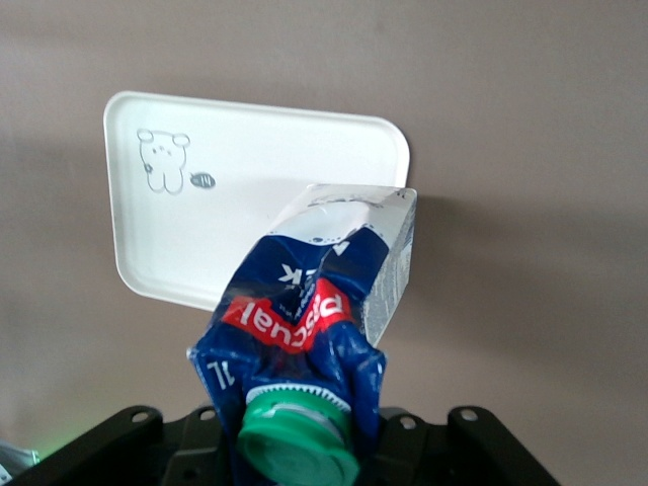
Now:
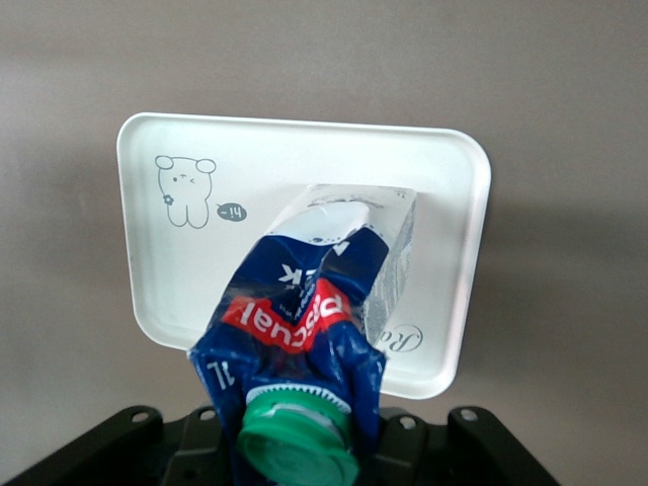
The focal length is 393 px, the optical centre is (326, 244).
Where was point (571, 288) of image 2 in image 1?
[472, 249]
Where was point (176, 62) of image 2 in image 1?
[157, 49]
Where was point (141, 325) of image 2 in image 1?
[123, 278]
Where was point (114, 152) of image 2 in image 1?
[101, 125]
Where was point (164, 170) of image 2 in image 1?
[145, 142]
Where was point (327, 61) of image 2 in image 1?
[283, 56]
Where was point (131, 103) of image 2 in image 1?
[116, 83]
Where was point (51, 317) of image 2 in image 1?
[40, 270]
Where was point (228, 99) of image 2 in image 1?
[201, 84]
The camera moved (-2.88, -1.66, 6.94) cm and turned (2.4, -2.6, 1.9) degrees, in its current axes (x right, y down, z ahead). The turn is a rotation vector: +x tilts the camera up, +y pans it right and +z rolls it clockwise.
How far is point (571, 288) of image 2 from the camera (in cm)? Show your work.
Match in image 1: (472, 249)
Lens distortion: small
Corrected for the turn = (472, 249) rotated by (-2.4, 2.6, -1.9) degrees = (493, 260)
Parallax in x = 493 − 571 = -78 px
Pixels from centre = 493 − 326 = 167 px
Depth = (focal length × move right − pixels from centre × move ahead) ÷ parallax = (393 × (-2.88) − 167 × 6.94) ÷ (-78) = (-1131.84 − 1158.98) ÷ (-78) = -2290.82 ÷ (-78) = 29.4 cm
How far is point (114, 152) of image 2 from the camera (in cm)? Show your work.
Match in image 1: (101, 125)
Lens distortion: small
Corrected for the turn = (101, 125) rotated by (-2.4, 2.6, -1.9) degrees = (123, 152)
Parallax in x = 123 − 114 = 9 px, too small to triangulate
Depth ≈ 36.2 cm
